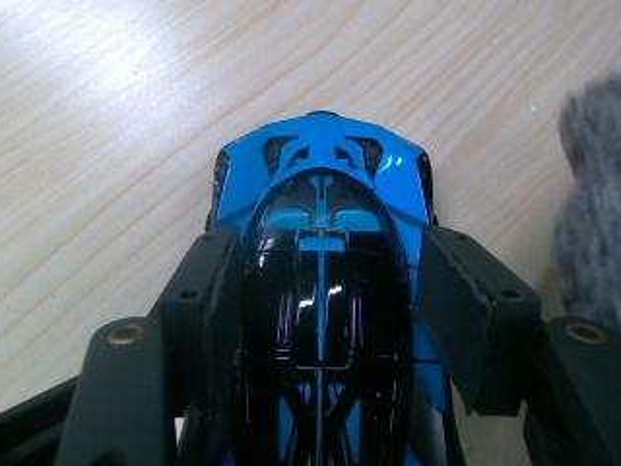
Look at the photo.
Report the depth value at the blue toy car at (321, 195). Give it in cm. 11.0cm
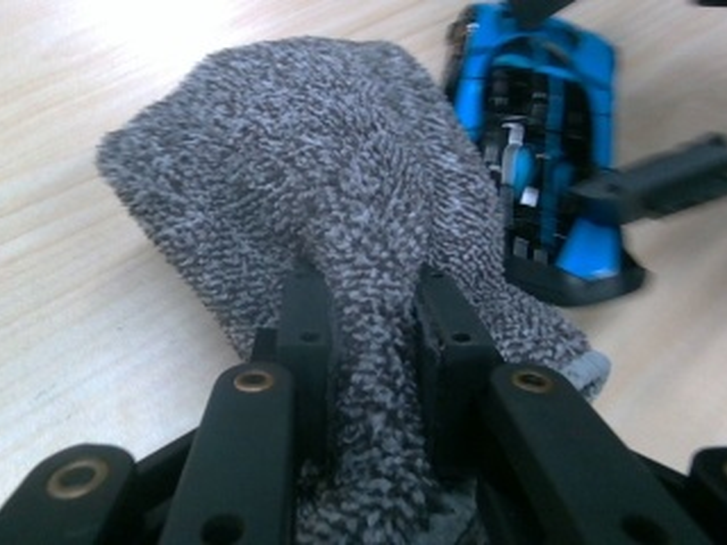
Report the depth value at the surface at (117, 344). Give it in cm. 15.1cm
